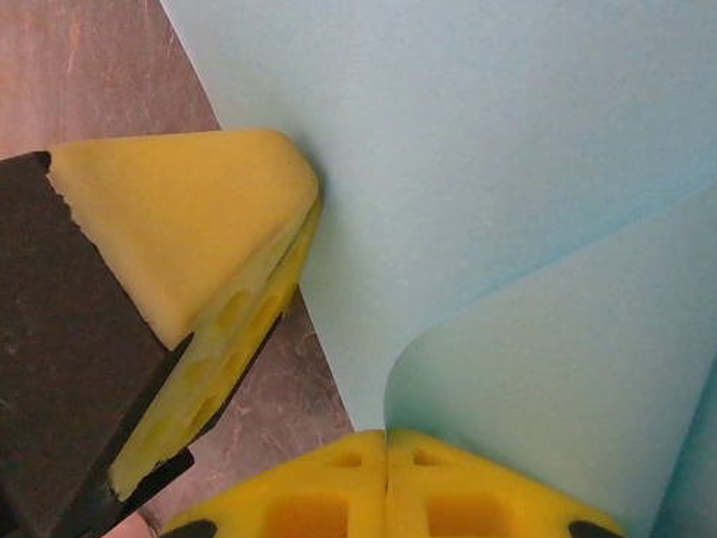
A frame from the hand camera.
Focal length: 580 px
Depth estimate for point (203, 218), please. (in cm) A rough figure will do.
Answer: 9cm
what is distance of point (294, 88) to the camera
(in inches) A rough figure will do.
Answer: 4in
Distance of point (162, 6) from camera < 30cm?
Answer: Yes
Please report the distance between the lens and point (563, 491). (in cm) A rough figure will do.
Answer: 7cm
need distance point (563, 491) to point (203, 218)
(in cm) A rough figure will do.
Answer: 6cm
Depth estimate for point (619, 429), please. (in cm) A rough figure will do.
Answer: 7cm
